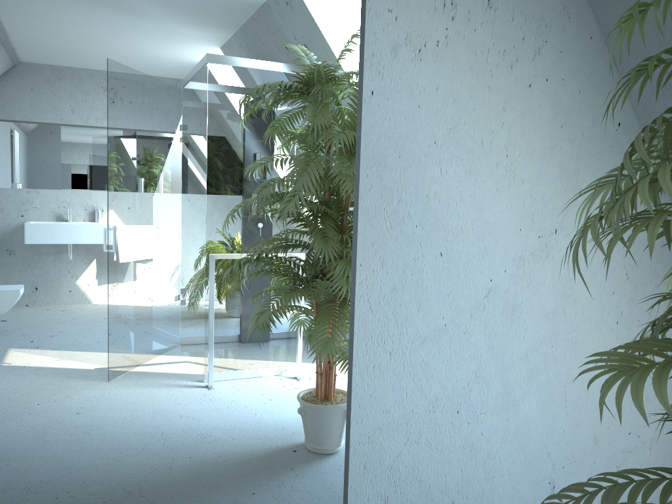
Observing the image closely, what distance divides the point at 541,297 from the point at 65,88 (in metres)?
1.56

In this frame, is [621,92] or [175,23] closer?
[621,92]

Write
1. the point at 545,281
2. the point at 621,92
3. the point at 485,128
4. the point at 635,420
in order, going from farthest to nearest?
the point at 635,420 > the point at 545,281 > the point at 485,128 > the point at 621,92

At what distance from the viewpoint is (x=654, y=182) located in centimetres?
82

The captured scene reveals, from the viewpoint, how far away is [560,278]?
1999mm

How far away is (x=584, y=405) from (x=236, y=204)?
1.46 m

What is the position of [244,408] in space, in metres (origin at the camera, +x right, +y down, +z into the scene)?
(-0.25, 0.43, 1.61)

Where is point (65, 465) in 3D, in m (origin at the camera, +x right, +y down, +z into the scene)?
(-0.67, 0.53, 1.44)

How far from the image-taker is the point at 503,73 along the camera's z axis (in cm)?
182

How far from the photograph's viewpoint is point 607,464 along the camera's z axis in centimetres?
218

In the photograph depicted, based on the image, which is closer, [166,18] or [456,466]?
[166,18]

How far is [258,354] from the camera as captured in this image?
5.27 ft

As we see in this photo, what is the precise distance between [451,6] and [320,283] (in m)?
0.91

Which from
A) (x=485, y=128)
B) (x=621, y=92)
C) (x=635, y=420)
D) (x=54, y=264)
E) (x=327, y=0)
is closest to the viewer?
(x=621, y=92)

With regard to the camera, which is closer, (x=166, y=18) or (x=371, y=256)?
(x=166, y=18)

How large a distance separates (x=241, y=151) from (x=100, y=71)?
38 centimetres

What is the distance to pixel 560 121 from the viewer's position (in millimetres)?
1929

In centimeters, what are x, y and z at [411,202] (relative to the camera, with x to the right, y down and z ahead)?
(22, -15, 173)

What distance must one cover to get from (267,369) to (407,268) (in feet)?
1.67

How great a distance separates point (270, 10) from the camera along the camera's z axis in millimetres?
1526

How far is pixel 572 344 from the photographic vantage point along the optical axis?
205cm

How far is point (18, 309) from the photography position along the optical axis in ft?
4.47

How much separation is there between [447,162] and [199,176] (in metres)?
0.75
